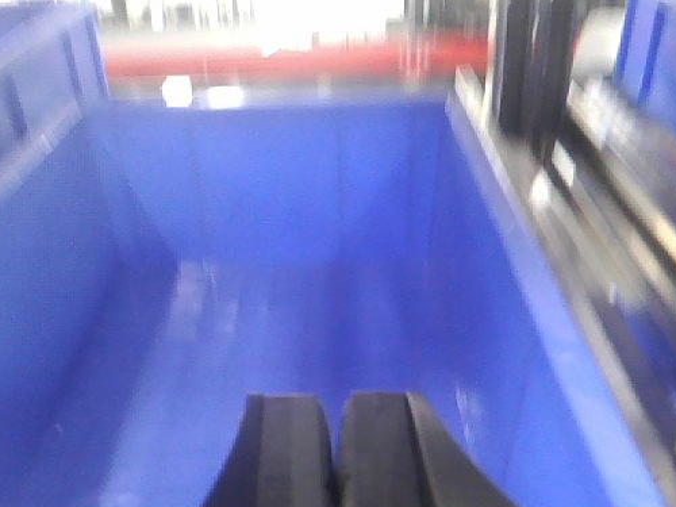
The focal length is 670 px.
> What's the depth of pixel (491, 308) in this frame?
It's about 0.421 meters away.
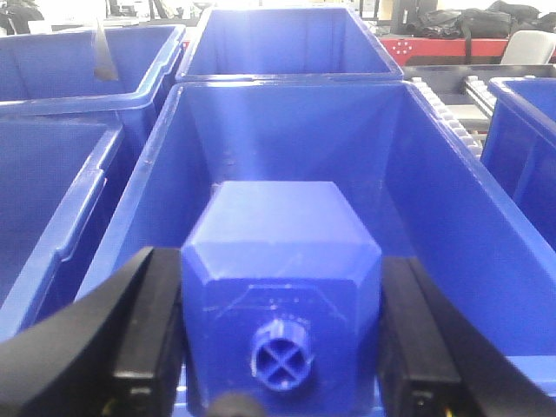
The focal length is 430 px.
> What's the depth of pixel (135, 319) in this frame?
It's about 0.085 meters away.
